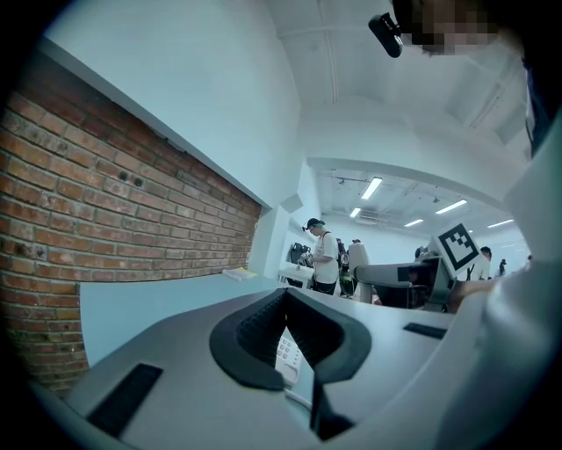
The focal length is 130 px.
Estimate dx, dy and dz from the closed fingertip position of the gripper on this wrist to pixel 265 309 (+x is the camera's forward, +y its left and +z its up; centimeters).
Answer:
(-3.0, 1.9, -0.5)

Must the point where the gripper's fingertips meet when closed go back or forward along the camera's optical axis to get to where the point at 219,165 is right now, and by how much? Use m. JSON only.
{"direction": "forward", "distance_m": 0.529}

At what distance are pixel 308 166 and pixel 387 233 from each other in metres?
5.61

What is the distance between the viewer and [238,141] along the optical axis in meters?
0.72

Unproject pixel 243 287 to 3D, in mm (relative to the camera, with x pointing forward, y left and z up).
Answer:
(810, 258, -427)

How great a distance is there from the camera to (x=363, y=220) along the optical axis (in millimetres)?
5353

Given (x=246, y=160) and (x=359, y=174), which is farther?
(x=359, y=174)

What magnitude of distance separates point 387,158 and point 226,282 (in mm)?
1921

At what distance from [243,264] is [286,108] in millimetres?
1733

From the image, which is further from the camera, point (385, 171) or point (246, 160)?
point (385, 171)

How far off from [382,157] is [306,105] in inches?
53.81

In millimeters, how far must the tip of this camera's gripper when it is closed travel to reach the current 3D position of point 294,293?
12

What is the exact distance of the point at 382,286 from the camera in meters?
0.15

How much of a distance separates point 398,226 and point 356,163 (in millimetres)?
5682

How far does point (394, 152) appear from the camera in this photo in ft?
3.69

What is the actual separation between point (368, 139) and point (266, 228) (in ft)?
5.16

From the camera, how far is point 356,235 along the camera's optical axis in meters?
5.37

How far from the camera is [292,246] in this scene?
2.71 meters

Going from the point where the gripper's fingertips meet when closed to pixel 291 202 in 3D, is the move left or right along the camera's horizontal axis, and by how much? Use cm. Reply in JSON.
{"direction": "right", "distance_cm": 8.5}

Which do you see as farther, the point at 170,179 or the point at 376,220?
the point at 376,220

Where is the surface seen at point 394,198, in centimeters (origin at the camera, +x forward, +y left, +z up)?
(363.6, -376.4, 85.2)

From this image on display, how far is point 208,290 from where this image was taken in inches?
24.81

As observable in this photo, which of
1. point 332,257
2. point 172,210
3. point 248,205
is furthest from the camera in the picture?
point 332,257

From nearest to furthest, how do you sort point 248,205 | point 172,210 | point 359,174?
point 172,210, point 248,205, point 359,174

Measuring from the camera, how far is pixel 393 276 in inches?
5.38

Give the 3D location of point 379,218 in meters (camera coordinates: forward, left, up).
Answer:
(5.013, -4.223, 0.223)

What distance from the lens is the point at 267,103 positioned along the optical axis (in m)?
0.88
